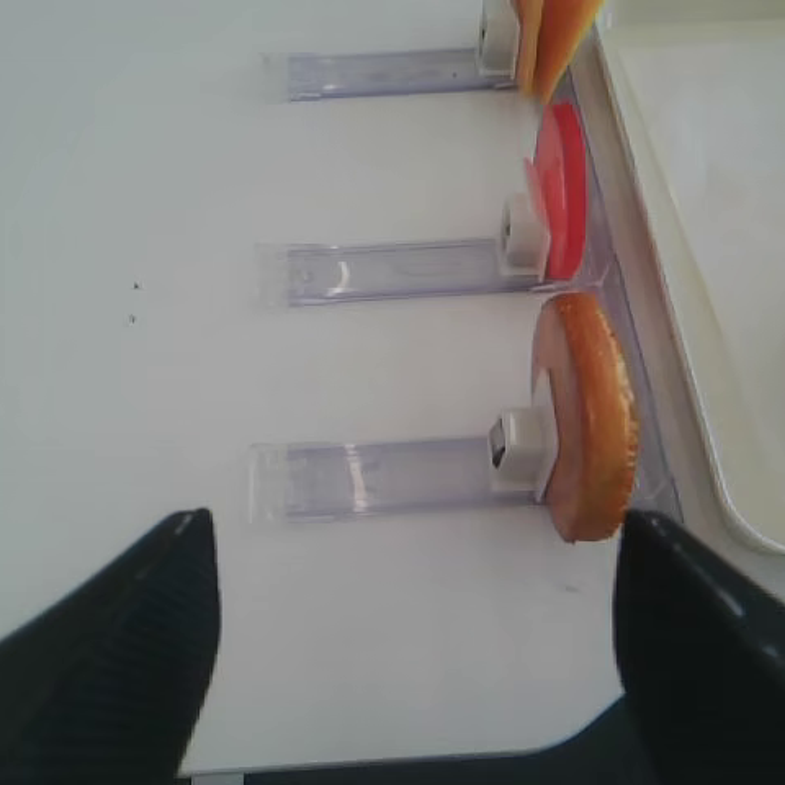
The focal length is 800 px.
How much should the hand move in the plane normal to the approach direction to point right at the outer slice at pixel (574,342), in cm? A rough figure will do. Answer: Right: 6 cm and down: 3 cm.
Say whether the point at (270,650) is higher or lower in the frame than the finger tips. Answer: Lower.
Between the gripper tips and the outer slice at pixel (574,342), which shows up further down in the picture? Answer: The gripper tips.
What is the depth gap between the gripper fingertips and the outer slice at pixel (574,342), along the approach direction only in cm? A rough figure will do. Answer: ~16 cm.
